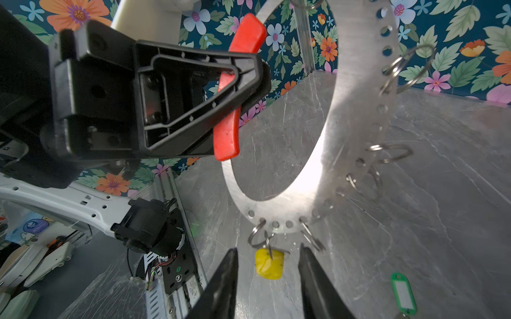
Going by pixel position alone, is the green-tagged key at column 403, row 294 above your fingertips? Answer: No.
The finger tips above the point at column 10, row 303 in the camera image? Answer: Yes.
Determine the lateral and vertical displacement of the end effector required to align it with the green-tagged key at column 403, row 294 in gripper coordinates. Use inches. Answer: 7.8 inches to the right; 7.9 inches down.
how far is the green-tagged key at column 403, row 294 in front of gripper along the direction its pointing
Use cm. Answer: 8.2 centimetres.
